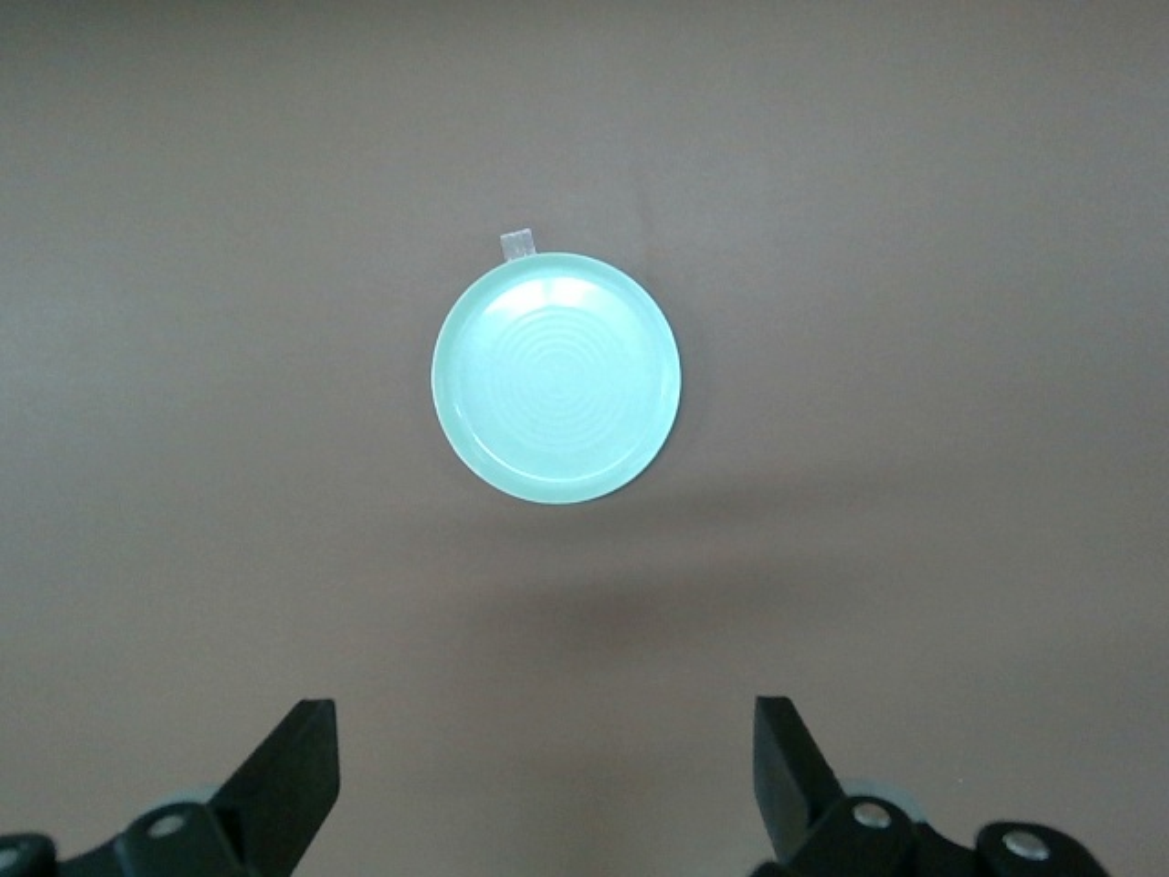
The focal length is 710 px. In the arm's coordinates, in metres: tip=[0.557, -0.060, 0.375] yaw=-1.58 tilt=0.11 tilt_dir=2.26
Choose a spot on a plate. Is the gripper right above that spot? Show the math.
Plate: pixel (558, 369)
Going straight down, the gripper lands at: (617, 451)
Error right in the picture ≈ -0.044 m
Error up in the picture ≈ 0.062 m
Picture right, in the arm's axes = (cos(yaw), sin(yaw)) = (cos(-1.58), sin(-1.58)) = (-0.009, -1.000)
Picture up, in the arm's axes = (-sin(yaw), cos(yaw)) = (1.000, -0.009)
Move = error right × picture right + error up × picture up = -0.044 × (-0.009, -1.000) + 0.062 × (1.000, -0.009) = (0.062, 0.043) m
New position = tip + move = (0.557, -0.060) + (0.062, 0.043) = (0.619, -0.017) m
Distance to move = √(0.062² + 0.043²) = 0.075 m
Lined up (within 0.02 m)? 0.075 ≥ 0.02, so no
